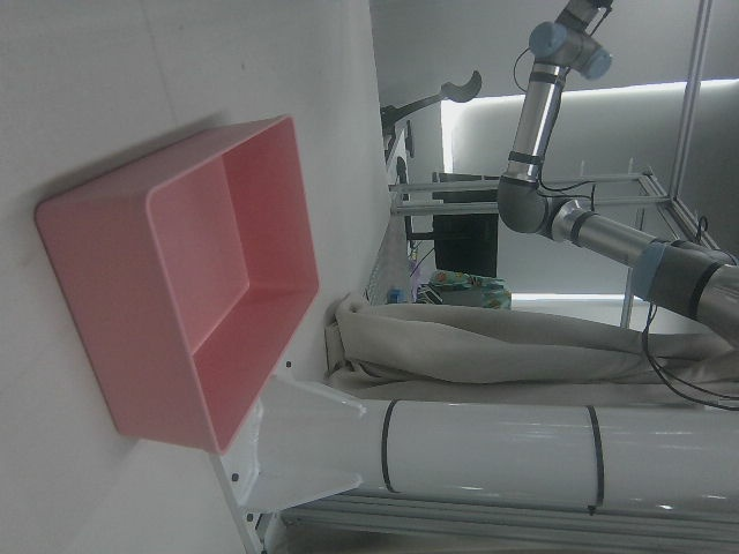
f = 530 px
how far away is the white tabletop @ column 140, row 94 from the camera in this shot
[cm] approximately 51.8 centimeters
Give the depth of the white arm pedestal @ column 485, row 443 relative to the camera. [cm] approximately 66.7 centimeters
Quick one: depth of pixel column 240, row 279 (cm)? approximately 72.4 centimeters
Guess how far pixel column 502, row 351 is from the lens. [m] approximately 1.055 meters
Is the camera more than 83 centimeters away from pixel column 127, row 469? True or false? false
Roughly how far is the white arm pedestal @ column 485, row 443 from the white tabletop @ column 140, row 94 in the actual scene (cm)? approximately 55.4 centimeters
